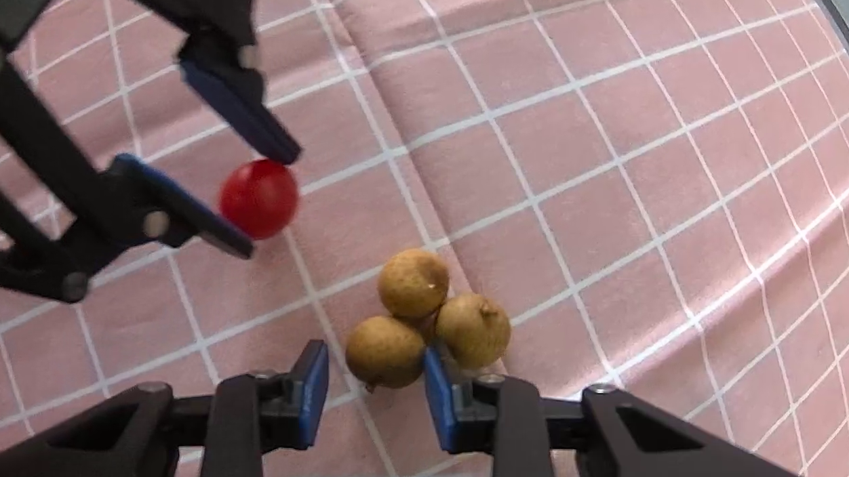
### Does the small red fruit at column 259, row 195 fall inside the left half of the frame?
Yes.

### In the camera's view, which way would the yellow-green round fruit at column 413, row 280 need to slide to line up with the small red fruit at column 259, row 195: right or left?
Left.

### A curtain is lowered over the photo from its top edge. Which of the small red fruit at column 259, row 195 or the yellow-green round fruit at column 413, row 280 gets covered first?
The small red fruit.

